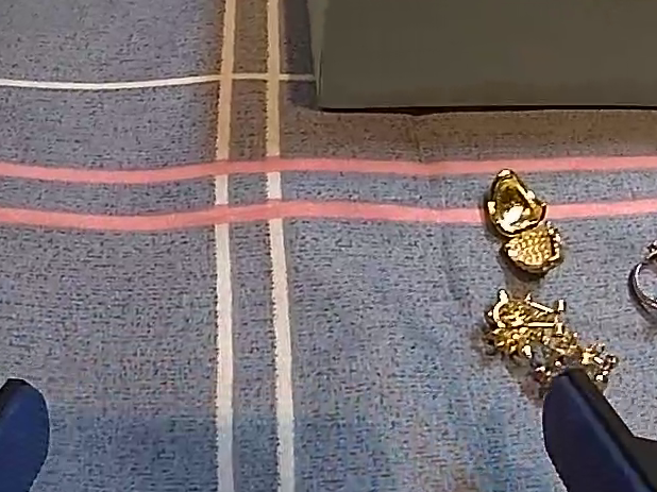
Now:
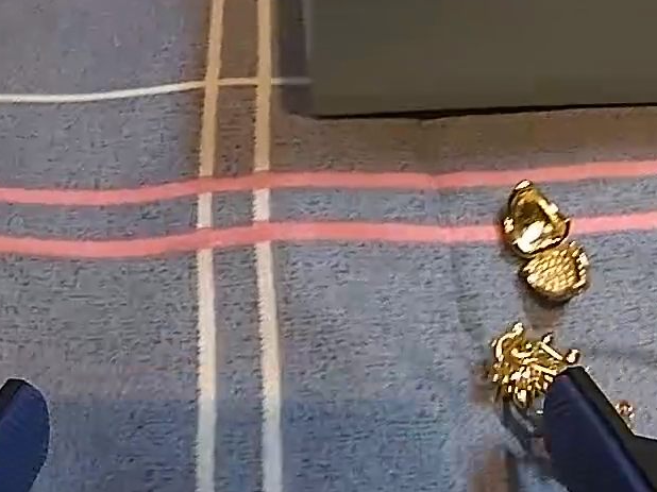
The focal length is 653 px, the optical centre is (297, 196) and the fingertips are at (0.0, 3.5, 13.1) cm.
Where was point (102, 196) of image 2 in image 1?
[126, 175]
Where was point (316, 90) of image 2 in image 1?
[320, 86]
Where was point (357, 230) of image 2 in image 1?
[359, 210]
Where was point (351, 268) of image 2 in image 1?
[353, 243]
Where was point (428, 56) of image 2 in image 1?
[424, 58]
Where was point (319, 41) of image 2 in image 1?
[330, 42]
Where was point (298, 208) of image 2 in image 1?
[306, 190]
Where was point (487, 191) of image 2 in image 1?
[473, 178]
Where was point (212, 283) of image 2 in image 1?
[228, 254]
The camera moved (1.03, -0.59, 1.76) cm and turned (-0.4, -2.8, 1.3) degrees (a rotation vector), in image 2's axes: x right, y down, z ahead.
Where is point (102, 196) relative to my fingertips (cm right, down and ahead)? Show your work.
Match in image 1: (126, 175)
Lens distortion: small
Corrected for the turn = (126, 175) rotated by (0.4, 2.8, -1.3) degrees = (159, 174)
Parallax in x = 159 - 102 = 57 px
Pixels from centre = 159 - 297 = -138 px
Depth = (focal length · move right - pixels from centre · move ahead) / parallax = (653 · 1.03 - (-138) · 1.76) / 57 = (672.59 - (-242.88)) / 57 = 915.47 / 57 = 16.1 cm
Right of the camera = (x - centre x) · depth / focal length = (102 - 297) · 16.1 / 653 = -4.8 cm
Down from the camera = (y - centre y) · depth / focal length = (196 - 196) · 16.1 / 653 = 0.0 cm
From the fingertips = (right, down, depth) - fingertips = (-4.8, 0.0, 16.1) - (0.0, 3.5, 13.1) = (-4.8, -3.5, 3.0) cm
Would closing now pinch that exact spot? no
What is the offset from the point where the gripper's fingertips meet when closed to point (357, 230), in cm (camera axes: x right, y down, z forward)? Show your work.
Match in image 1: (359, 210)
Lens distortion: small
Corrected for the turn = (359, 210) rotated by (0.4, 2.8, -1.3) degrees = (392, 204)
Parallax in x = 392 - 357 = 35 px
Pixels from centre = 392 - 297 = 95 px
Depth = (focal length · move right - pixels from centre · move ahead) / parallax = (653 · 1.03 - 95 · 1.76) / 35 = (672.59 - 167.2) / 35 = 505.39 / 35 = 14.4 cm
Right of the camera = (x - centre x) · depth / focal length = (357 - 297) · 14.4 / 653 = 1.3 cm
Down from the camera = (y - centre y) · depth / focal length = (230 - 196) · 14.4 / 653 = 0.7 cm
From the fingertips = (right, down, depth) - fingertips = (1.3, 0.7, 14.4) - (0.0, 3.5, 13.1) = (1.3, -2.8, 1.3) cm
Would closing now pinch that exact spot? no
